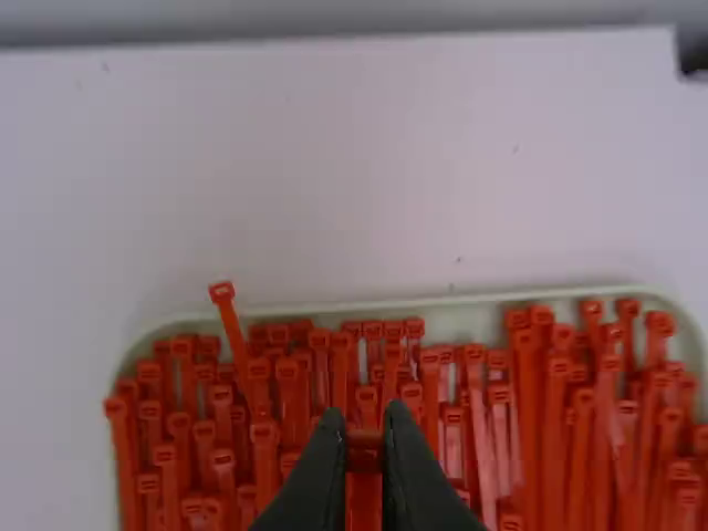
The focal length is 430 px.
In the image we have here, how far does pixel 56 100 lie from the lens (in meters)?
0.201

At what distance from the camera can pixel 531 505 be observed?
0.611 ft

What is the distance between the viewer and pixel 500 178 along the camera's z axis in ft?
0.685

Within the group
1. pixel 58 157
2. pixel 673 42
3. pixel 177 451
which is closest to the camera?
pixel 177 451

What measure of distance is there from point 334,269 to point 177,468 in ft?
0.350

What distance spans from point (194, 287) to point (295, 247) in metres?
0.050

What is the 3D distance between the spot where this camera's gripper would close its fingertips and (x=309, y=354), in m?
0.093

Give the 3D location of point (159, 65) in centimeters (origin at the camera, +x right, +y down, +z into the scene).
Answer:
(-9.8, -9.8, 20.5)

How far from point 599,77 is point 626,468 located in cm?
18.6

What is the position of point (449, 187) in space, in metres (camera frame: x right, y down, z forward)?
(0.041, -0.039, 0.207)

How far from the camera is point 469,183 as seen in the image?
20.8 cm

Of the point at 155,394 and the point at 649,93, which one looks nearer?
the point at 155,394

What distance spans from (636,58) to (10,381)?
33.5 centimetres

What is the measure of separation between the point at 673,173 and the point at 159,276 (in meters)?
0.253

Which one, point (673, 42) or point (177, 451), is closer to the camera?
point (177, 451)

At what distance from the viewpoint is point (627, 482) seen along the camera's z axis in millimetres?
188

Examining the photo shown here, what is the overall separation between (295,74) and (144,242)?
10.7 cm

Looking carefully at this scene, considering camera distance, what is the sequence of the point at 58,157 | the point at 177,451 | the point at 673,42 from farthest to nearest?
the point at 673,42 > the point at 58,157 > the point at 177,451

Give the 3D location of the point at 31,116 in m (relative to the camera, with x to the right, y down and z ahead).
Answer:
(-0.155, -0.071, 0.200)

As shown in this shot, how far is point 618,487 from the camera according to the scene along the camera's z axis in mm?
188

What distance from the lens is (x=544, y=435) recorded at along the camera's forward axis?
186 millimetres

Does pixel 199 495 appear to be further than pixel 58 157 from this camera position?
No

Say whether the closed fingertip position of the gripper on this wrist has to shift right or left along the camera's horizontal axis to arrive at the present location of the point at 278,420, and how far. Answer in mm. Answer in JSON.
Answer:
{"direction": "left", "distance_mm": 37}

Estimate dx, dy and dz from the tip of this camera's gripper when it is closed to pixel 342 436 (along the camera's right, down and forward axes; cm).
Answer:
(-0.4, -0.3, -1.3)

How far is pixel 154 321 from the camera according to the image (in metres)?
0.184

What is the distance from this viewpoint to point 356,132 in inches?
8.15

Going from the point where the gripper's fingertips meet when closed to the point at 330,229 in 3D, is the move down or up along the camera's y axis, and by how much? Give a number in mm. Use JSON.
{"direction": "up", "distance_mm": 53}
